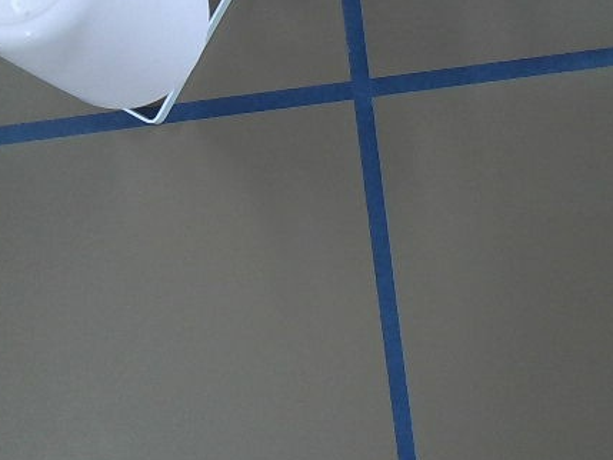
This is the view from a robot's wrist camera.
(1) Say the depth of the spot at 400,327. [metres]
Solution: Maybe 0.372 metres.
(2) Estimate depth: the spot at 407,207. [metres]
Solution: That's 0.364 metres.
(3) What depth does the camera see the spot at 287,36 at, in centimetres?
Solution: The depth is 35.5 centimetres.
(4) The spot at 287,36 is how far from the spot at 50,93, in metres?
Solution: About 0.132 metres apart.
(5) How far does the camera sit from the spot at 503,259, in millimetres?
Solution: 366 millimetres or so.
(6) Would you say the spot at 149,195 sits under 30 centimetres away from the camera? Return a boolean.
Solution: false
